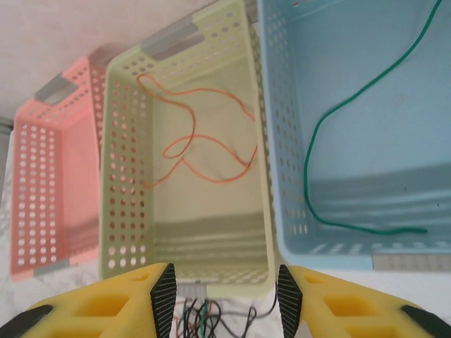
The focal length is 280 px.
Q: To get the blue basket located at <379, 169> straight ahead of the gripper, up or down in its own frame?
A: It's down.
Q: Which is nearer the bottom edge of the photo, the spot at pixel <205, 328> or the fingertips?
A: The spot at pixel <205, 328> is nearer the bottom of the photo than the fingertips.
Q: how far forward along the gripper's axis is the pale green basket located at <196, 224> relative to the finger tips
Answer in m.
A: About 0.220 m.
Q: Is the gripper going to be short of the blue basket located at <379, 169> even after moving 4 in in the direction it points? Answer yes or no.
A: Yes
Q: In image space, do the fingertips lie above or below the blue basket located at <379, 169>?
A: In the picture, the fingertips are below the blue basket located at <379, 169>.
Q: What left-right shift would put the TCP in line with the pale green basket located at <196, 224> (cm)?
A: 4.0 cm left or so.
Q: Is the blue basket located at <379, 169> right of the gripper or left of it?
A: It's right for the blue basket located at <379, 169>.
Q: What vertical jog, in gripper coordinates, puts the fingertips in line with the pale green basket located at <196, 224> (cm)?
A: It's 14.4 cm down in the gripper's frame.
